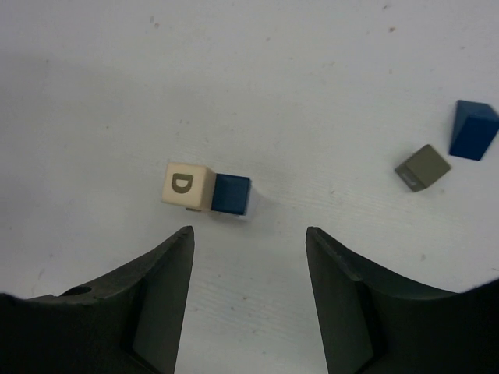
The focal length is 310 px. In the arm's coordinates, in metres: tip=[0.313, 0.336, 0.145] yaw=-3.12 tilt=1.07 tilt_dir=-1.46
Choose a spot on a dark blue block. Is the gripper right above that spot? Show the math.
Dark blue block: at (231, 194)
Going straight down, the gripper lands at: (278, 239)
Offset right in the picture: about -0.030 m
Offset up in the picture: about 0.032 m
Picture right, in the arm's axes = (cos(yaw), sin(yaw)) = (cos(-3.12), sin(-3.12)) = (-1.000, -0.022)
Picture up, in the arm's axes = (-sin(yaw), cos(yaw)) = (0.022, -1.000)
Move = offset right * picture right + offset up * picture up = -0.030 * (-1.000, -0.022) + 0.032 * (0.022, -1.000) = (0.031, -0.031) m
Target = tip + move = (0.313, 0.336) + (0.031, -0.031) = (0.344, 0.305) m
Length of the move = sqrt(0.031^2 + (-0.031)^2) = 0.044 m
Lined up (within 0.02 m)? 0.044 >= 0.02, so no
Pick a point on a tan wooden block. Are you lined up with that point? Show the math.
Tan wooden block: at (189, 183)
Going straight down, the gripper lands at: (278, 239)
Offset right in the picture: about -0.051 m
Offset up in the picture: about 0.034 m
Picture right, in the arm's axes = (cos(yaw), sin(yaw)) = (cos(-3.12), sin(-3.12)) = (-1.000, -0.022)
Picture up, in the arm's axes = (-sin(yaw), cos(yaw)) = (0.022, -1.000)
Move = offset right * picture right + offset up * picture up = -0.051 * (-1.000, -0.022) + 0.034 * (0.022, -1.000) = (0.052, -0.033) m
Target = tip + move = (0.313, 0.336) + (0.052, -0.033) = (0.365, 0.303) m
Length of the move = sqrt(0.052^2 + (-0.033)^2) = 0.062 m
Lined up (within 0.02 m)? 0.062 >= 0.02, so no
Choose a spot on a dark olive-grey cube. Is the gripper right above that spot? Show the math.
Dark olive-grey cube: at (425, 167)
Going straight down, the gripper lands at: (278, 239)
Offset right in the picture: about 0.128 m
Offset up in the picture: about 0.060 m
Picture right, in the arm's axes = (cos(yaw), sin(yaw)) = (cos(-3.12), sin(-3.12)) = (-1.000, -0.022)
Picture up, in the arm's axes = (-sin(yaw), cos(yaw)) = (0.022, -1.000)
Move = offset right * picture right + offset up * picture up = 0.128 * (-1.000, -0.022) + 0.060 * (0.022, -1.000) = (-0.127, -0.063) m
Target = tip + move = (0.313, 0.336) + (-0.127, -0.063) = (0.186, 0.273) m
Length of the move = sqrt((-0.127)^2 + (-0.063)^2) = 0.142 m
Lined up (within 0.02 m)? 0.142 >= 0.02, so no
